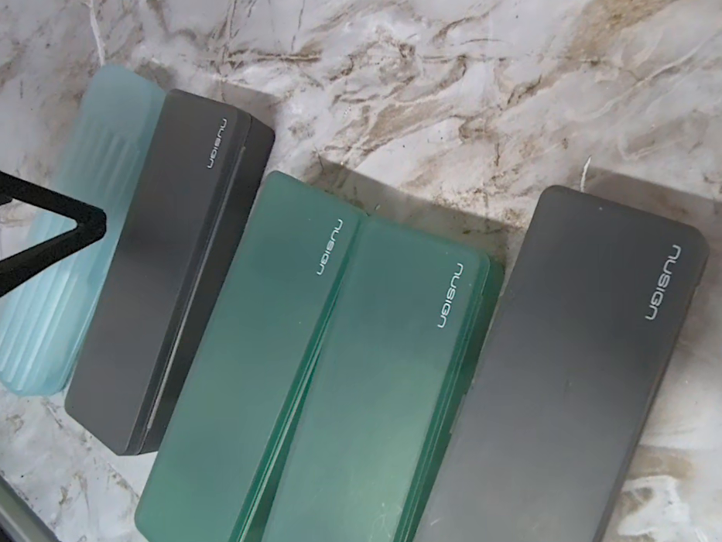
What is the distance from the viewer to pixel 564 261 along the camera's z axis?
0.19m

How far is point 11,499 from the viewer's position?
0.45m

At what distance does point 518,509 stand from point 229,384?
164 mm

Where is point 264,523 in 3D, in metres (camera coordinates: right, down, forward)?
(-0.043, 0.115, 0.266)

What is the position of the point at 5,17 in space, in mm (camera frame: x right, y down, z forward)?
(-295, -204, 575)

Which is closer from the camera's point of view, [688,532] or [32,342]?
[688,532]

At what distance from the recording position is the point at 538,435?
185 millimetres

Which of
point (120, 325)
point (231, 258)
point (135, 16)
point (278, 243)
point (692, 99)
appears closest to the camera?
point (692, 99)

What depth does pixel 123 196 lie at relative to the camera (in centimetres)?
39.4

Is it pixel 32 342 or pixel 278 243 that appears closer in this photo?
pixel 278 243

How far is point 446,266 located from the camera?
0.22 meters

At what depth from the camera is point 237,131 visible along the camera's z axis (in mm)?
324

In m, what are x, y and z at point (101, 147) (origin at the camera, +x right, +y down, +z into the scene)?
(-0.162, -0.074, 0.411)

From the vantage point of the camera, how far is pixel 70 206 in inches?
13.43

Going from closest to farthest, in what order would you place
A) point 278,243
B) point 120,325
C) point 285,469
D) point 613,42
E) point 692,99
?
point 692,99 → point 613,42 → point 285,469 → point 278,243 → point 120,325

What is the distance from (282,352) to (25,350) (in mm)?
240

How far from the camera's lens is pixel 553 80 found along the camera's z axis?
23.6cm

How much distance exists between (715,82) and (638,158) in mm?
41

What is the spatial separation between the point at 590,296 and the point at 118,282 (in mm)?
288

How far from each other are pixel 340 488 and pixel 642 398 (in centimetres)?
13.8

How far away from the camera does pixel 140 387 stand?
0.33 metres

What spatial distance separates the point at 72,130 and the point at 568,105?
0.40m

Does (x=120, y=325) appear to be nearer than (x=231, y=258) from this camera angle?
No
